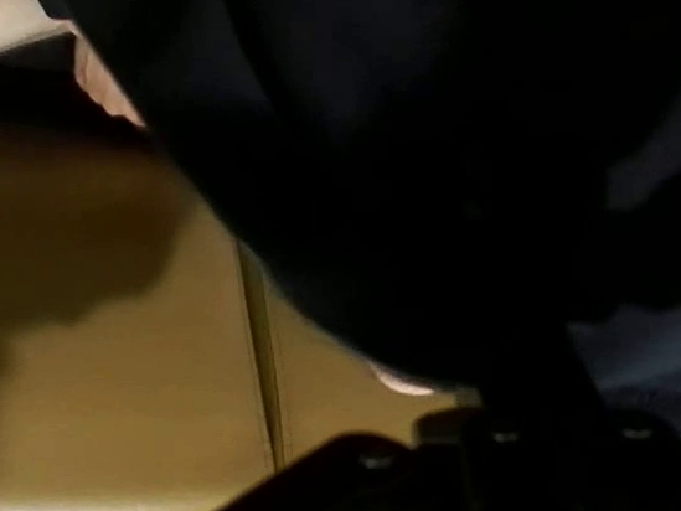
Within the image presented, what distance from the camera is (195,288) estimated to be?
0.748 meters

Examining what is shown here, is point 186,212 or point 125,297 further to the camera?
point 186,212

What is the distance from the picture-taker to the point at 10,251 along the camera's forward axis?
69.2 cm

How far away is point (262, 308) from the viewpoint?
0.763 m

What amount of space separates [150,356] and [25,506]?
145mm

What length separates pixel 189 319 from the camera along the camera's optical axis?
0.728 metres

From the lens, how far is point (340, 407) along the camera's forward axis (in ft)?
2.423

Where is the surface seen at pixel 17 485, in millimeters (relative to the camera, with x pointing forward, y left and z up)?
(594, 212, -152)

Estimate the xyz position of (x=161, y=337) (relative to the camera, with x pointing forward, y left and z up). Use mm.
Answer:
(704, 138, -64)

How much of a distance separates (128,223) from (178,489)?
0.235 metres

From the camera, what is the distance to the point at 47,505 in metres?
0.599

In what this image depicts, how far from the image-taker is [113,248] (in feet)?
2.413

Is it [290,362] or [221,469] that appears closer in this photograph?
[221,469]

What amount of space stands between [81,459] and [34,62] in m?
0.383

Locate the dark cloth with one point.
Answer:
(675, 222)

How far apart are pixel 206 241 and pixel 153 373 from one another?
0.148m

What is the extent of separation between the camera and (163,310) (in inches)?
28.40
